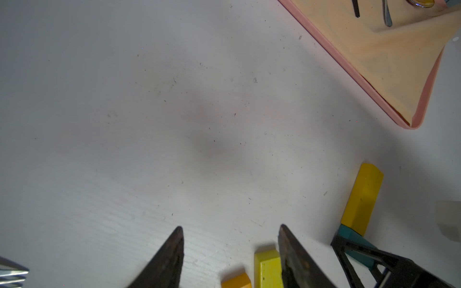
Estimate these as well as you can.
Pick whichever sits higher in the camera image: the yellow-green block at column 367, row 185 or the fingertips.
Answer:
the yellow-green block at column 367, row 185
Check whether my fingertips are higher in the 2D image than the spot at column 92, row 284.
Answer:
yes
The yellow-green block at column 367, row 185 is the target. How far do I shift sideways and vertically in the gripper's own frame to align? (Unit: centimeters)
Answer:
right: 19.1, then down: 6.3
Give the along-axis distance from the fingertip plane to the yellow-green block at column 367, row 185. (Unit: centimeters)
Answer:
11.1
